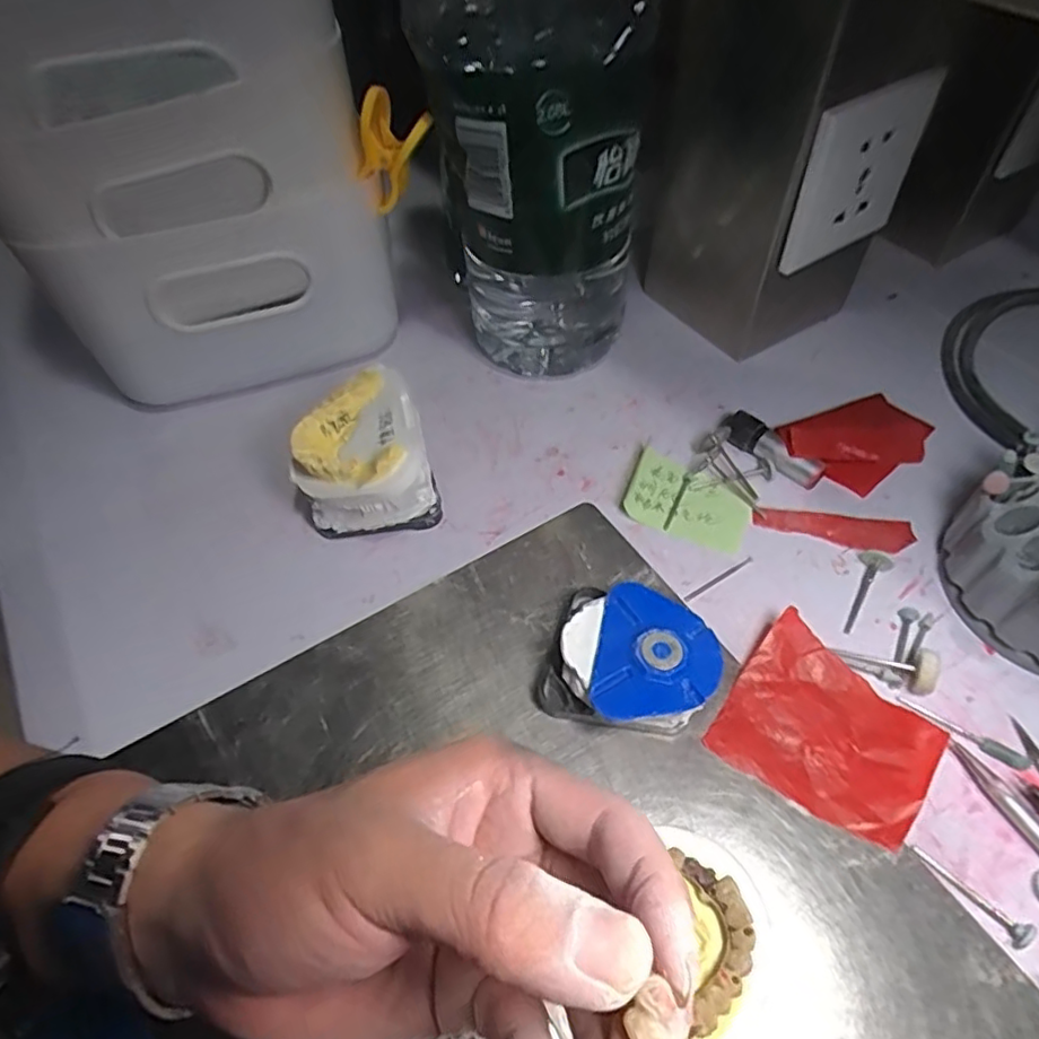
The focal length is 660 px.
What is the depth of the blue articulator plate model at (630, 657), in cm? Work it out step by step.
Endpoints: (540, 677), (722, 677)
Physical size ≈ 8.1 cm
Size in the image = 722 − 540 = 182 px
Distance = focal length × physical size ÷ size in the image = 660 × 8.1 ÷ 182 = 29.4 cm
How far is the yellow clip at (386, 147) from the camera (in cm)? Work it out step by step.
Endpoints: (427, 111), (381, 214)
Physical size ≈ 6.0 cm
Size in the image = √((427 − 381)² + (214 − 111)²) = 113 px
Distance = focal length × physical size ÷ size in the image = 660 × 6.0 ÷ 113 = 35.0 cm
